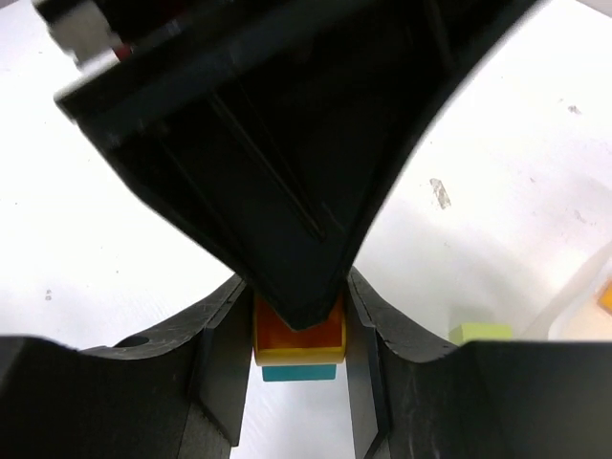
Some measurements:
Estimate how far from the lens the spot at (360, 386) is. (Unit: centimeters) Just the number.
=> 7.8
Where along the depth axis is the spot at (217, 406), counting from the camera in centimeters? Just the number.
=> 8.4
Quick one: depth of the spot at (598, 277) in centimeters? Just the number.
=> 28.6
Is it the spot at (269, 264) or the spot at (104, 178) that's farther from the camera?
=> spot at (104, 178)
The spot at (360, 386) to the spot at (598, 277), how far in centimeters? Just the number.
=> 29.4
